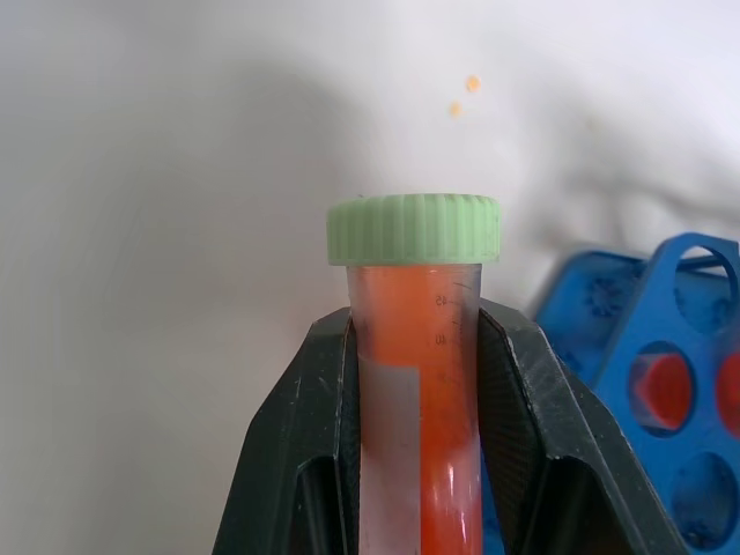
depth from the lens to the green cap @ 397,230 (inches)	3.0
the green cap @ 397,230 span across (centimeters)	1.2
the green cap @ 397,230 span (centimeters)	3.2
